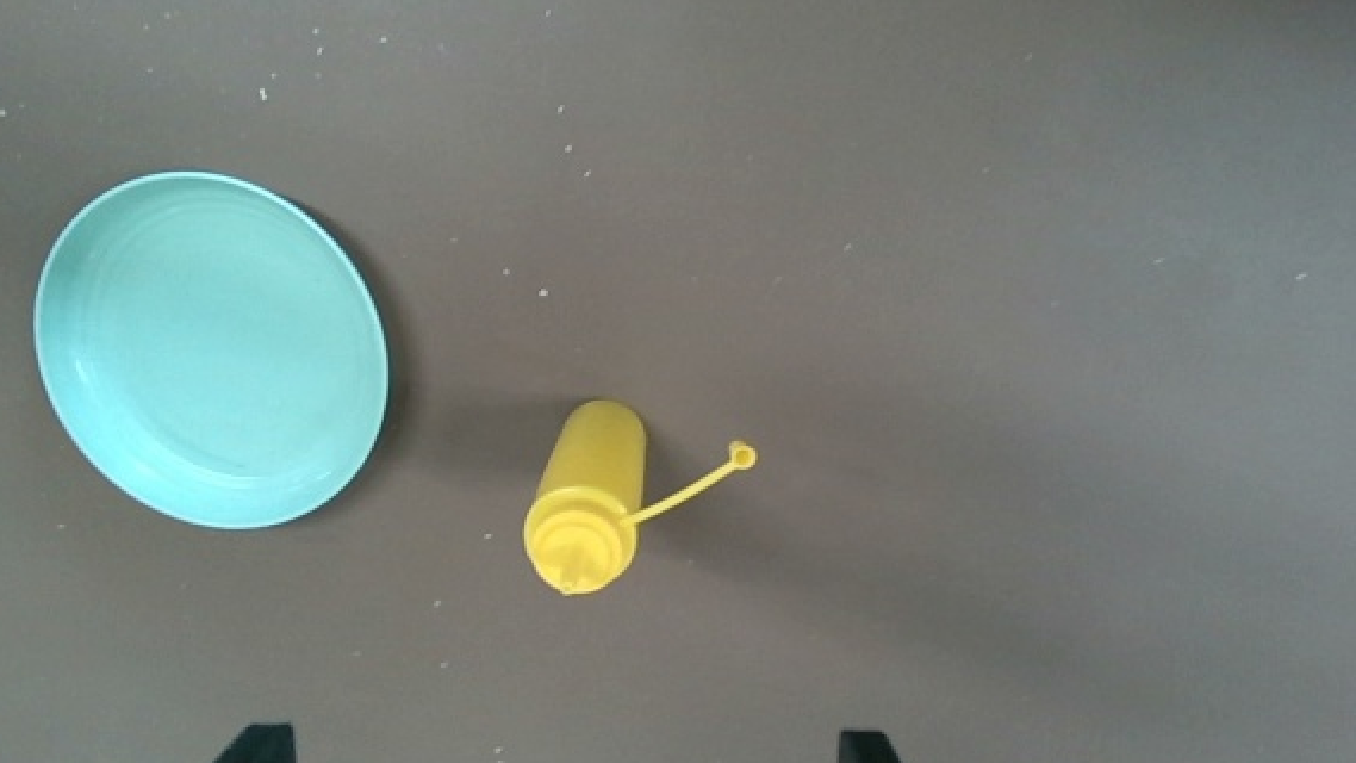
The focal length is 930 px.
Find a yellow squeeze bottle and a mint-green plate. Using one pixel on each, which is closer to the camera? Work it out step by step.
Yellow squeeze bottle: at (587, 516), depth ~ 37.8 cm
Mint-green plate: at (210, 344), depth ~ 52.1 cm
Compare the depths: 37.8 < 52.1
Closer to the camera: yellow squeeze bottle
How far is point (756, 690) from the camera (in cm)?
56.2
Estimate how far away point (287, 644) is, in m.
0.578
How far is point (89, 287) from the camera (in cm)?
50.8
